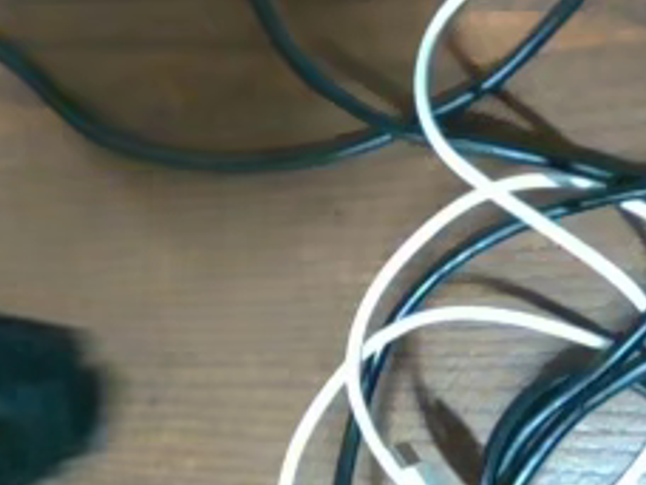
(1) Between the surface at (x=403, y=43) and the surface at (x=364, y=404), what's the distance? Roughly is fine. Reply in plain English.
Solution: Straight-line distance, the surface at (x=403, y=43) to the surface at (x=364, y=404): 9 centimeters.
(2) Which has the lower depth value, the surface at (x=77, y=319) or the surface at (x=403, y=43)? Answer in a sentence.
Solution: Of the surface at (x=77, y=319) and the surface at (x=403, y=43), the lower depth value goes to the surface at (x=403, y=43).
(3) The surface at (x=378, y=466) is how far from the camera? Roughly is fine. Answer in a sentence.
Solution: The surface at (x=378, y=466) lies at roughly 24 centimeters from the camera.
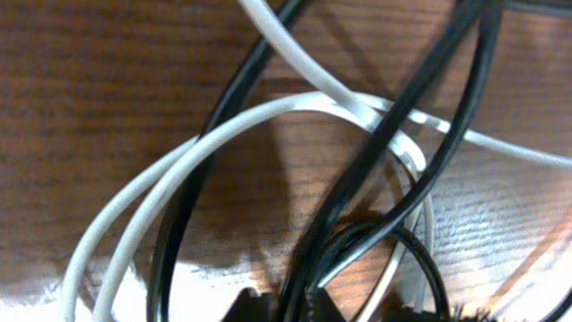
(4) Between the surface at (x=523, y=100) and the surface at (x=269, y=13), what's the distance? Roughly is fine. Reply in plain English.
Solution: Straight-line distance, the surface at (x=523, y=100) to the surface at (x=269, y=13): 10 centimeters.
(5) The surface at (x=21, y=2) is how far from the camera? Roughly is fine. Answer in a sentence.
Solution: The surface at (x=21, y=2) lies at roughly 7 centimeters from the camera.
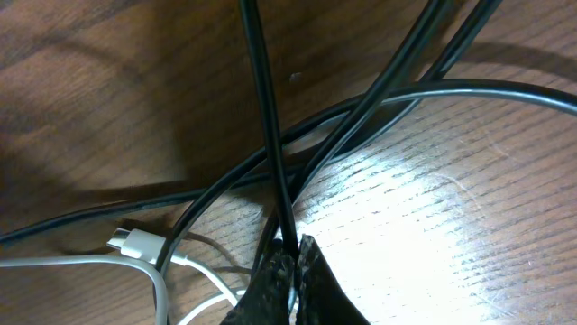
(6) Between the surface at (x=370, y=201) and the surface at (x=556, y=95), what's the distance? Roughly is fine. Reply in plain English.
Solution: Straight-line distance, the surface at (x=370, y=201) to the surface at (x=556, y=95): 6 centimeters.
(7) The surface at (x=556, y=95) is how far from the camera? Roughly is fine. Answer in a sentence.
Solution: The surface at (x=556, y=95) lies at roughly 8 centimeters from the camera.
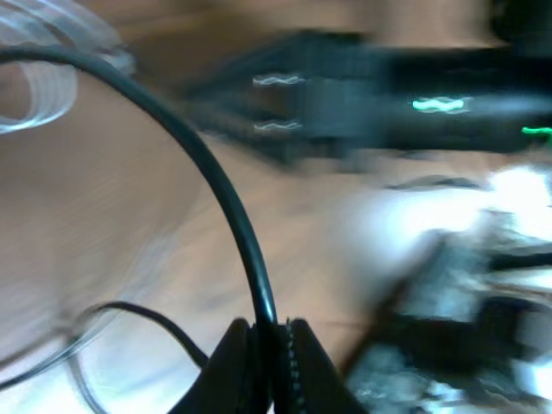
(8) Between the surface at (x=39, y=106) and the surface at (x=124, y=259), what's the distance? Roughly is fine. Reply in plain English.
Solution: Straight-line distance, the surface at (x=39, y=106) to the surface at (x=124, y=259): 13 centimeters.
(9) The surface at (x=39, y=106) is how far from the camera? Roughly is fine. Answer in a sentence.
Solution: The surface at (x=39, y=106) lies at roughly 28 centimeters from the camera.
